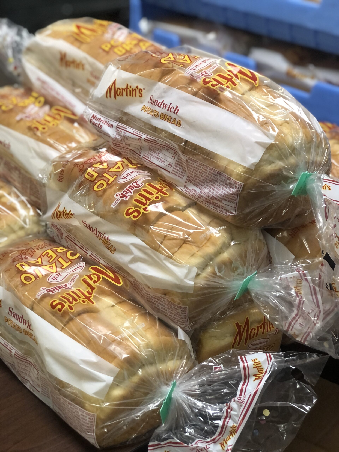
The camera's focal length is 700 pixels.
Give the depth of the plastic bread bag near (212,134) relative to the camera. about 64.2 centimetres
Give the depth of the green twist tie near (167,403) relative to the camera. about 62.8 centimetres
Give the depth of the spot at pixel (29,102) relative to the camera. about 89.6 centimetres
